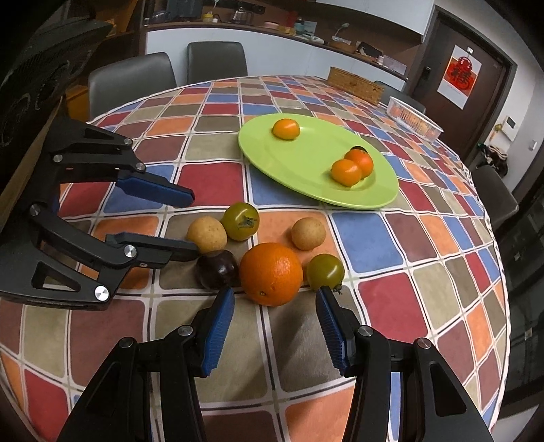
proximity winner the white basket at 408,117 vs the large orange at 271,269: large orange
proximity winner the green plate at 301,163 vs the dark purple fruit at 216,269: dark purple fruit
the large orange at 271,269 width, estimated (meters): 0.037
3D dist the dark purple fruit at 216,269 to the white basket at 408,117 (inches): 32.4
